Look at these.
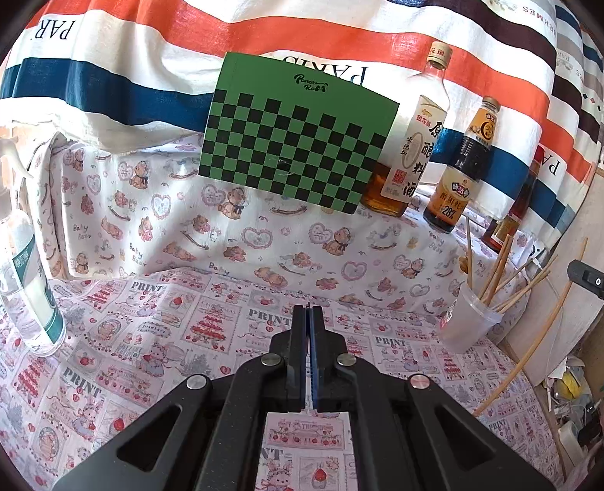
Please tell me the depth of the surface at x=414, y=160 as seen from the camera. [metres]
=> roughly 0.256 m
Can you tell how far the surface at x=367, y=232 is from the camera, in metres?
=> roughly 0.287 m
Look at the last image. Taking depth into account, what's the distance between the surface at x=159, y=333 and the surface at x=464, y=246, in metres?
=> roughly 0.434 m
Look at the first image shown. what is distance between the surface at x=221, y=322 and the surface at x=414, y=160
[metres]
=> roughly 0.301 m
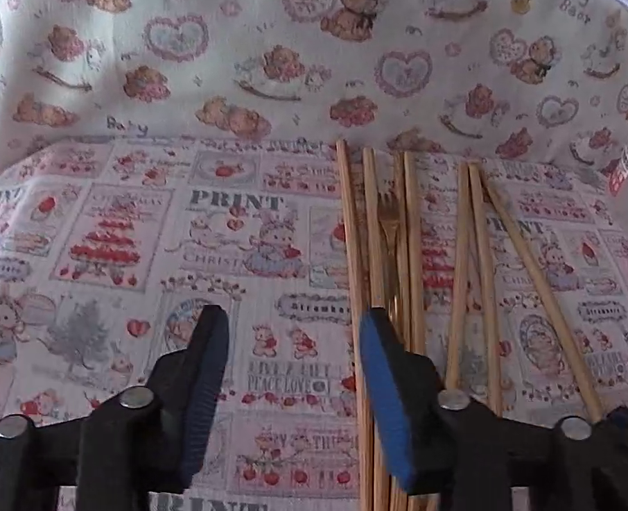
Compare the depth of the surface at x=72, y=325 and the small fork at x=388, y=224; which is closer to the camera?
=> the surface at x=72, y=325
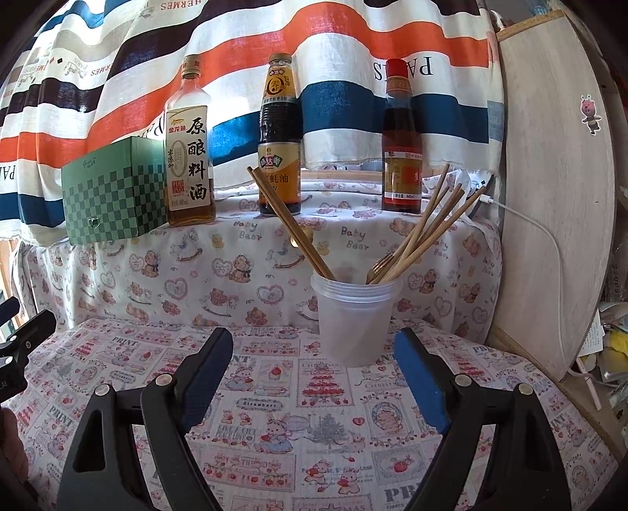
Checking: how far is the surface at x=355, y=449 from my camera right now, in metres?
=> roughly 0.149 m
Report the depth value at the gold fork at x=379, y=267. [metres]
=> roughly 0.263 m
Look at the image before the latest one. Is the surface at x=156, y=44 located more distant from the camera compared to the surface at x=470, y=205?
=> no
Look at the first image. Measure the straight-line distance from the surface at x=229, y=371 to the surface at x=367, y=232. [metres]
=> roughly 0.223 m
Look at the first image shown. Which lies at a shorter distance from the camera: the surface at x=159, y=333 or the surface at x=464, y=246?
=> the surface at x=159, y=333
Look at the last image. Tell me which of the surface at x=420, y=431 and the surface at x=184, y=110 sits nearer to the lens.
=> the surface at x=420, y=431
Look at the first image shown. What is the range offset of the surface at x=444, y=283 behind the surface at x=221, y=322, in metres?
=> roughly 0.088 m
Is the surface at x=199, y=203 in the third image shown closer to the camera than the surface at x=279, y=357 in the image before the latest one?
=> no
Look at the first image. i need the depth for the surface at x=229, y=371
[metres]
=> roughly 0.203 m
